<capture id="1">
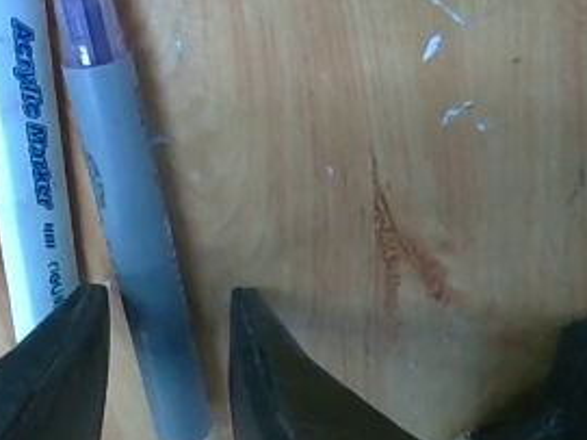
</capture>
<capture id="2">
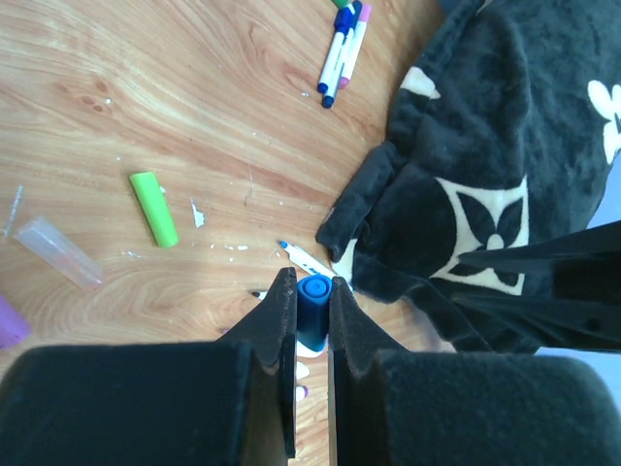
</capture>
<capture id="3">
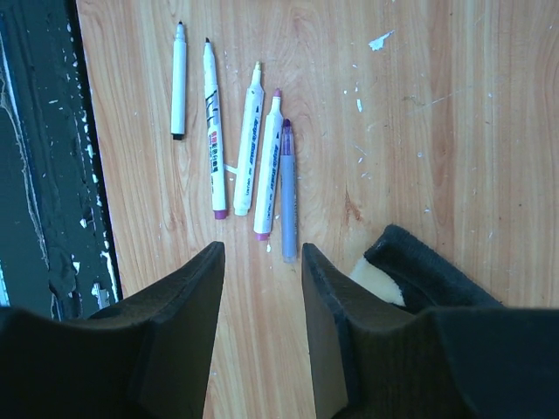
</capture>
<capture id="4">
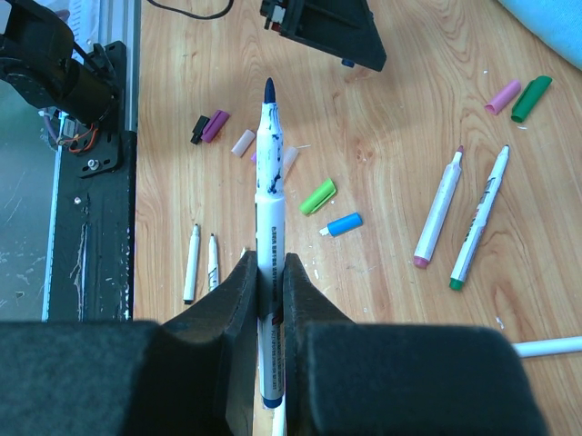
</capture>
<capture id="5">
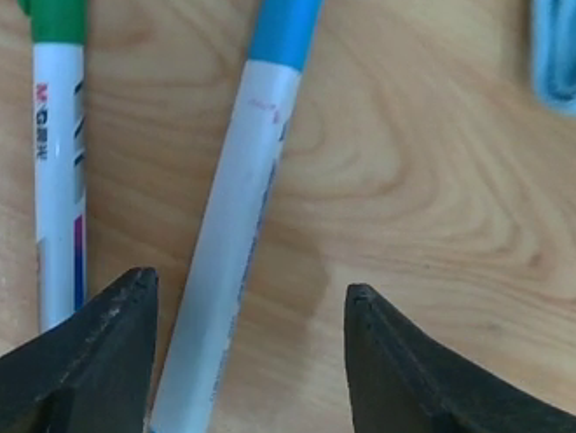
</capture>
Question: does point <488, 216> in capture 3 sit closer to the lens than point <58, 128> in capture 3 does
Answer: yes

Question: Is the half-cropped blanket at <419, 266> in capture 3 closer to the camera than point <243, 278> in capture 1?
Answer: no

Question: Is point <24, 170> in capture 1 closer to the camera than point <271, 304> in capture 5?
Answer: yes

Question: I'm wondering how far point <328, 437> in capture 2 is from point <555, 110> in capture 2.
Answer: 425 millimetres

